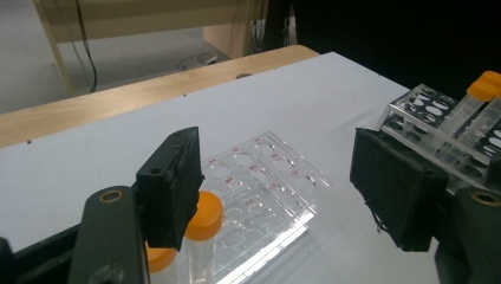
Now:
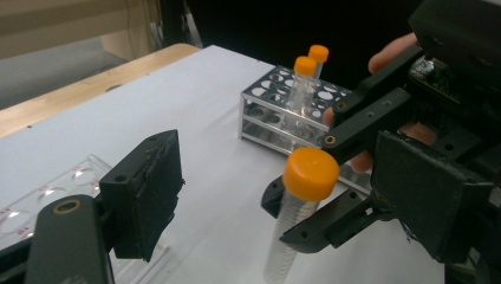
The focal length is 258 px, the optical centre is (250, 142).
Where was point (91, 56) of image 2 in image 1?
[192, 42]
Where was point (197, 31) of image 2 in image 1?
[296, 34]
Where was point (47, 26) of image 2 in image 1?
[170, 12]
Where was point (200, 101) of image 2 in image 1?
[325, 103]
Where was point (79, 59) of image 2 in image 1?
[182, 44]
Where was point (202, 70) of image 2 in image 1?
[325, 74]
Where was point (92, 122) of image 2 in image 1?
[232, 102]
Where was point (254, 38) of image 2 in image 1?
[355, 50]
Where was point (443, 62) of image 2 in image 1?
out of view
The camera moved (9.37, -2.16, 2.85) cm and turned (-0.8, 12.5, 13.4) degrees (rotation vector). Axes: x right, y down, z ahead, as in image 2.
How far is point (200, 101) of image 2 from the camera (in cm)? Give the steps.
In image 1: (325, 103)
Lens distortion: small
With the camera's turn undone = (325, 103) rotated by (0.8, -12.5, -13.4) degrees = (256, 91)
Disparity in x = 256 - 200 = 56 px
Pixels from centre = 256 - 250 = 6 px
Depth = (focal length * move right - pixels from centre * move ahead) / disparity = (258 * 9.37 - 6 * 2.85) / 56 = (2417.46 - 17.1) / 56 = 2400.36 / 56 = 42.9 cm
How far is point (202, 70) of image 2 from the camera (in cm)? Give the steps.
In image 1: (325, 74)
Lens distortion: small
With the camera's turn undone = (325, 74) rotated by (0.8, -12.5, -13.4) degrees = (250, 64)
Disparity in x = 250 - 202 = 48 px
Pixels from centre = 250 - 250 = 0 px
Depth = (focal length * move right - pixels from centre * move ahead) / disparity = (258 * 9.37 - 0 * 2.85) / 48 = (2417.46 - 0) / 48 = 2417.46 / 48 = 50.4 cm
